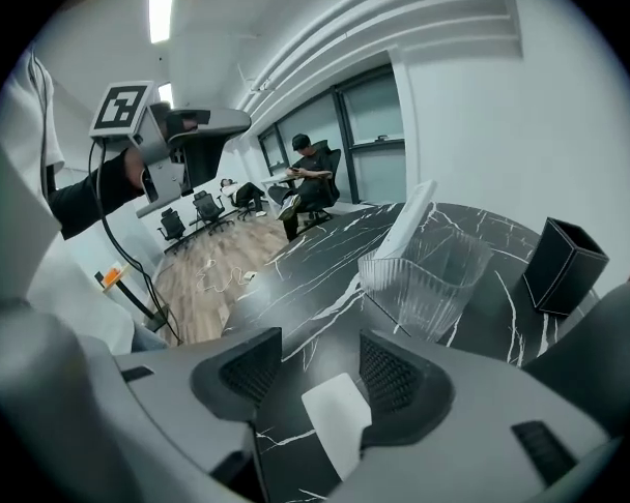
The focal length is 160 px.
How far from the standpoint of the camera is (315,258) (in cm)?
36.4

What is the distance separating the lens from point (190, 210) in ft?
12.070

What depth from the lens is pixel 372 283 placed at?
0.207 metres

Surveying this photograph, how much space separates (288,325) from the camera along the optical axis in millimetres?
230

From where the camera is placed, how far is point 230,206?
428.2 centimetres

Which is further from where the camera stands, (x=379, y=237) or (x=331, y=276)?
(x=379, y=237)

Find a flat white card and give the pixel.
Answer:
(335, 419)

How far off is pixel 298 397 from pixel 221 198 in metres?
5.062

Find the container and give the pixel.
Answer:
(426,268)

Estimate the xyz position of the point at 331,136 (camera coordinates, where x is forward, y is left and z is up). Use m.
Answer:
(1.947, -0.222, 1.661)

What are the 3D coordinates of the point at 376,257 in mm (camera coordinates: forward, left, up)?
(225, -93, -8)

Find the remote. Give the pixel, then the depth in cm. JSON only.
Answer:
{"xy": [406, 224], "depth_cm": 19.5}

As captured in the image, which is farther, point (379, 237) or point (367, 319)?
point (379, 237)

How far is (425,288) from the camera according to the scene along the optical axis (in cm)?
11.7

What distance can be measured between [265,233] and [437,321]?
2631mm

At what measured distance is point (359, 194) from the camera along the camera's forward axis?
2287 mm

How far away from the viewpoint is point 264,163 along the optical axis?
12.009 ft

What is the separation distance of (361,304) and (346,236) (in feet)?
0.716

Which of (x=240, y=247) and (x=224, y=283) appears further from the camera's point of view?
(x=240, y=247)

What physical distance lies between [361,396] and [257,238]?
101.00 inches
